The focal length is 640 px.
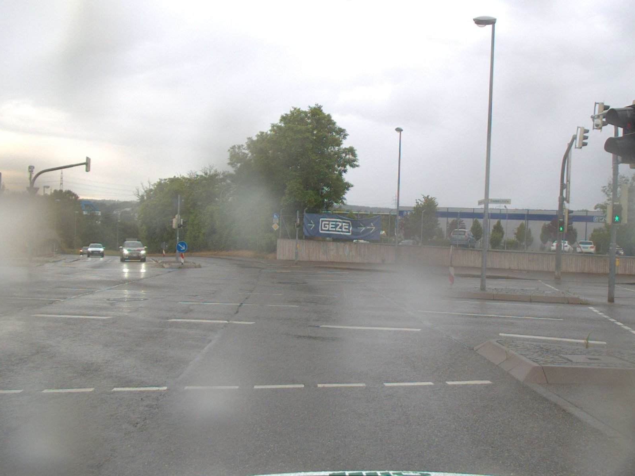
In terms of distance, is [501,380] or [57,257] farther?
[57,257]

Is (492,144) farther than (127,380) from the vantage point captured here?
Yes

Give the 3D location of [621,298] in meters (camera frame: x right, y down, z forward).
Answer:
(9.32, 1.75, 19.28)

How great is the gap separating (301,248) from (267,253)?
29.0 feet

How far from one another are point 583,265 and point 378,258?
12.5 m

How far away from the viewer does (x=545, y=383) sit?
6855 millimetres

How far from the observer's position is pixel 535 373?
7.06 m

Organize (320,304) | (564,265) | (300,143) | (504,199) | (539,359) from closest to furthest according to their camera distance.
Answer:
(539,359)
(320,304)
(504,199)
(564,265)
(300,143)

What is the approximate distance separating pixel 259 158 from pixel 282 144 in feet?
10.2

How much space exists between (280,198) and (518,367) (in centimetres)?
4470

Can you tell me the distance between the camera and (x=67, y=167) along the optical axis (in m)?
42.0

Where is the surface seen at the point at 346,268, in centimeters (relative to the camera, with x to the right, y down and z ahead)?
(161, 162, 3572)

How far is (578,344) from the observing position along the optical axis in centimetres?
884

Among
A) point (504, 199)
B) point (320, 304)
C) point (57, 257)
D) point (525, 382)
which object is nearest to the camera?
point (525, 382)

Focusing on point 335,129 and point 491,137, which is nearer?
point 491,137

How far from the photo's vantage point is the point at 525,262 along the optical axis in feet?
112

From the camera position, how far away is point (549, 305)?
53.4 ft

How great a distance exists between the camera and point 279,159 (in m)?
49.8

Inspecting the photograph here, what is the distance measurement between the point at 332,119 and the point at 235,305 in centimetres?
3578

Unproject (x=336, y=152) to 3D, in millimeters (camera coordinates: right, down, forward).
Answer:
(1507, -6364, 49972)

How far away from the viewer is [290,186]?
157 ft

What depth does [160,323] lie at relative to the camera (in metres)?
12.0

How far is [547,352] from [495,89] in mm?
13049
